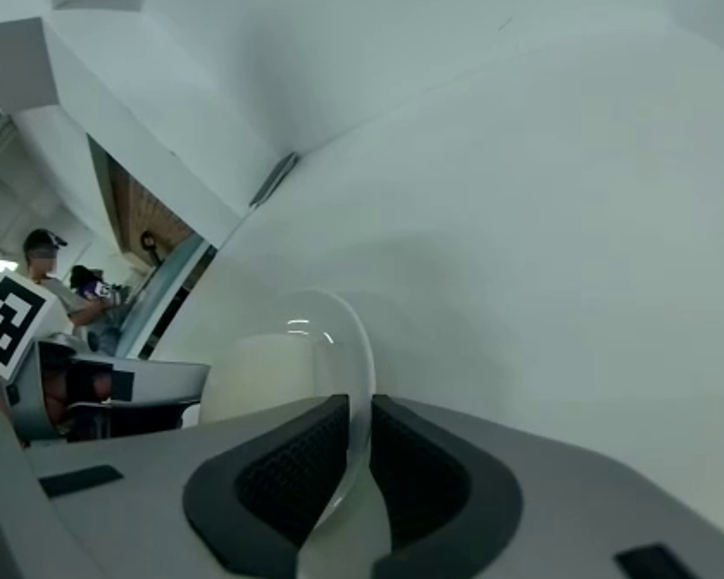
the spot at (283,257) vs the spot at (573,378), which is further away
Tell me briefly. It's the spot at (283,257).
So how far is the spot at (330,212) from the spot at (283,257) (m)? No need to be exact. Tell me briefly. Roughly 0.08 metres in a straight line.
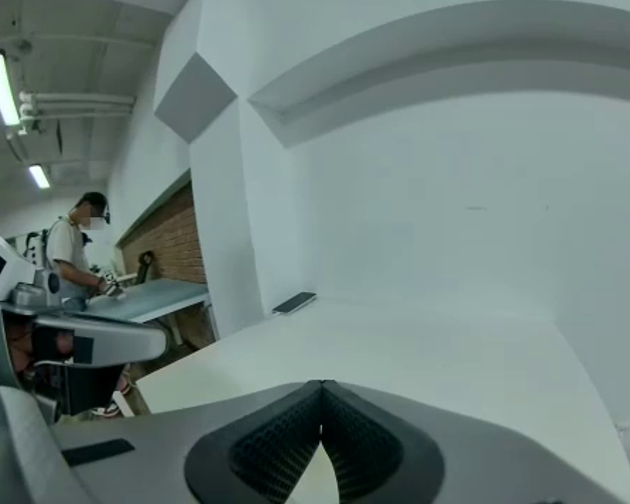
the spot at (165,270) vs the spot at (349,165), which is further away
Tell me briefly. It's the spot at (165,270).
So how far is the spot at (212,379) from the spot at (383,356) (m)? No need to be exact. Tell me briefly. Roughly 0.35 metres in a straight line.
